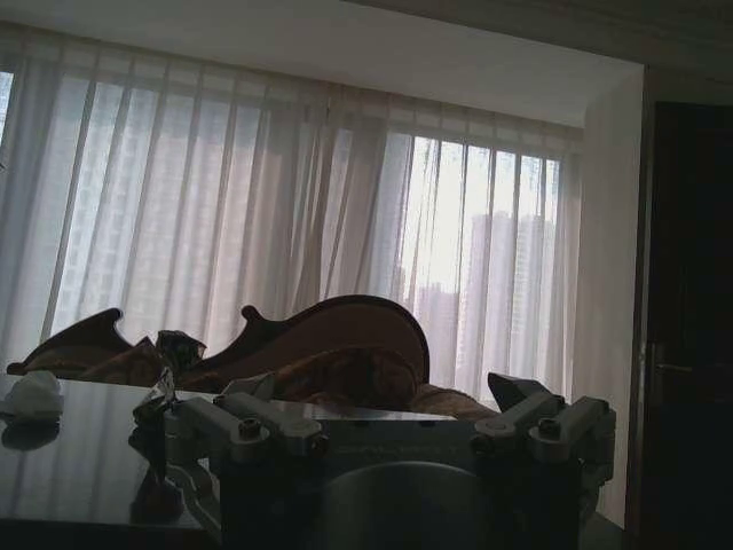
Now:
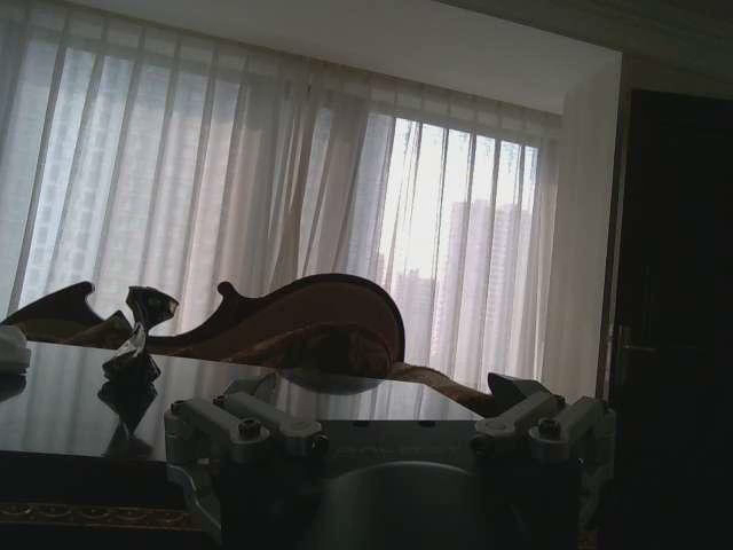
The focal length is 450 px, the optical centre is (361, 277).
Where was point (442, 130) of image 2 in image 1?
[461, 147]
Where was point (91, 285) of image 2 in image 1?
[119, 312]
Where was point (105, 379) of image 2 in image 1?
[135, 425]
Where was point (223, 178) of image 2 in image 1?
[246, 201]
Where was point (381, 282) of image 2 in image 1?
[404, 301]
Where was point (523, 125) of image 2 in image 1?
[544, 140]
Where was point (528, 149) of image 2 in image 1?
[549, 163]
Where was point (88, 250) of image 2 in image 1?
[117, 273]
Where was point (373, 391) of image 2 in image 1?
hidden
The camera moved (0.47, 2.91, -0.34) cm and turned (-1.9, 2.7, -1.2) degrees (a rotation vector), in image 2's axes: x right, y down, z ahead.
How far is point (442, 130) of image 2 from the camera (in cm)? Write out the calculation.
In image 1: (461, 147)
Lens distortion: small
Without the rotation = (461, 147) rotated by (1.9, -2.7, 1.2) degrees = (443, 134)
Parallax in y = 134 − 130 = 4 px, too small to triangulate
Estimated depth ≈ 286.9 cm
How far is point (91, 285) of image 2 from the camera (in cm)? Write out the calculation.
In image 1: (119, 312)
Lens distortion: small
Without the rotation = (119, 312) rotated by (1.9, -2.7, 1.2) degrees = (91, 292)
Parallax in y = 292 − 285 = 7 px, too small to triangulate
Estimated depth ≈ 184.2 cm
